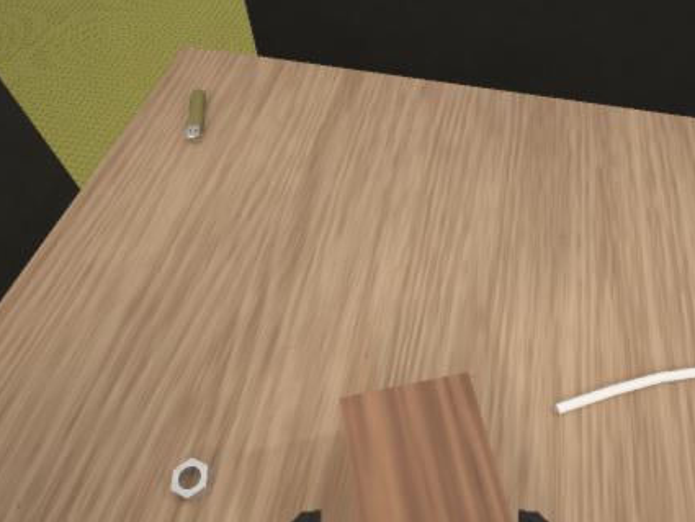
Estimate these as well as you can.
* **the nut seen at x=185, y=472 depth estimate (inches):** 10.5
* **the point at x=381, y=426 distance from the nut seen at x=185, y=472 (inches):** 4.6
* **range to the plug seen at x=197, y=115 (inches):** 16.0
* **the point at x=116, y=213 vs the point at x=58, y=146 farther:** point at x=58, y=146
* **depth at the point at x=463, y=72 (inches):** 23.1
* **distance from the point at x=161, y=321 to the plug seen at x=197, y=115 (inches):** 6.6
* **farther object (the point at x=656, y=247 | the point at x=2, y=267):** point at x=2, y=267
